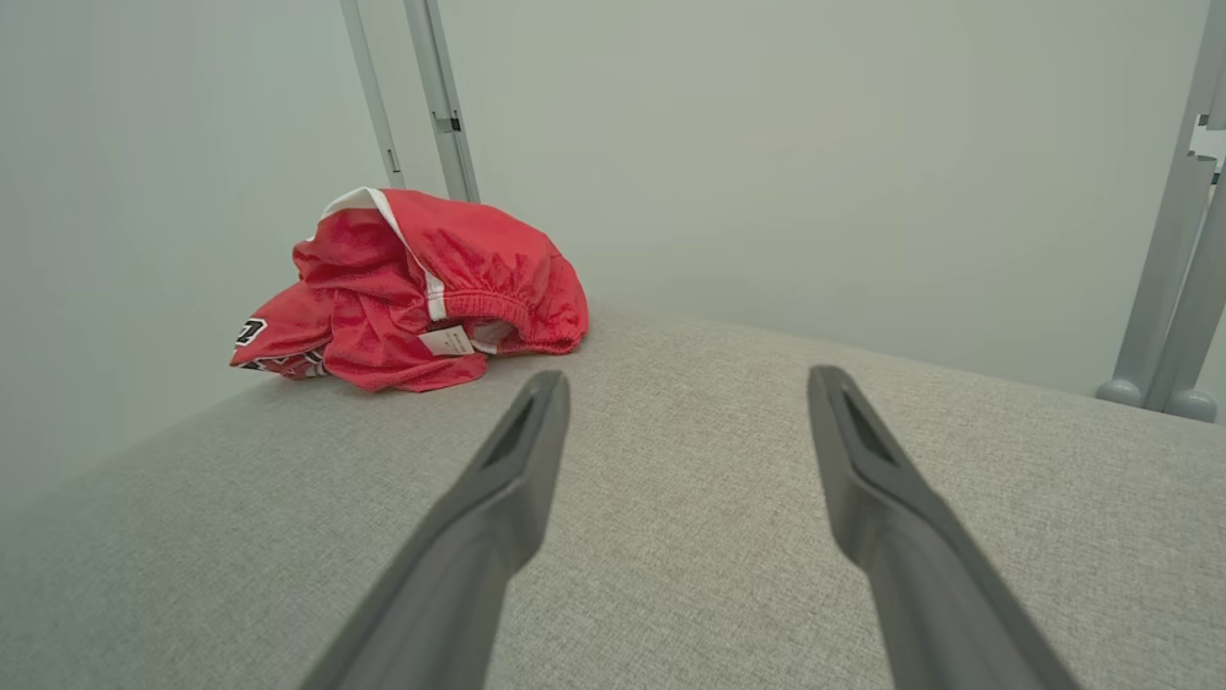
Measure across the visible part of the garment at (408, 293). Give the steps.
Real span ≈ 20.7 cm
Edge pixels: (300, 276), (586, 322)
Apparent span = √((586 − 300)² + (322 − 276)²) = 290 px
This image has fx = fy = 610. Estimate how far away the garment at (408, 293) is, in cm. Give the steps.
Distance from the camera = focal length × real span / apparent span = 610 × 20.7 / 290 = 43.5 cm
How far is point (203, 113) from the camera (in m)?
0.704
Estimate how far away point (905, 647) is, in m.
0.068
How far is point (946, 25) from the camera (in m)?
0.569
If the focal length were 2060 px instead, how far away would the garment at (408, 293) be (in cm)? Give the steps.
Distance from the camera = focal length × real span / apparent span = 2060 × 20.7 / 290 = 147.0 cm
